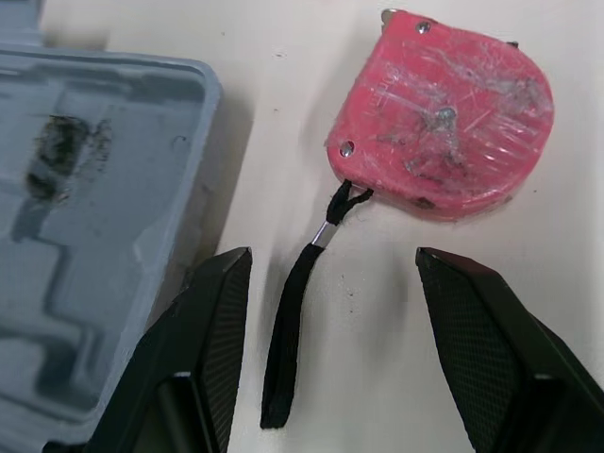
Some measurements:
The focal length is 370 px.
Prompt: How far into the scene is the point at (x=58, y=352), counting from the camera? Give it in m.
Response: 0.114 m.

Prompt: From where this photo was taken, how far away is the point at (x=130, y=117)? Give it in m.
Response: 0.137 m.

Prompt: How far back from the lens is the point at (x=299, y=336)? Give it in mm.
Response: 108 mm.

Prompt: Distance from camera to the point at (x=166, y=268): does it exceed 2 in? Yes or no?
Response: Yes.

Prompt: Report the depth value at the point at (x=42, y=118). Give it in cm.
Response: 13.9 cm.

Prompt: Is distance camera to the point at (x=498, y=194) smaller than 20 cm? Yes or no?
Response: Yes.

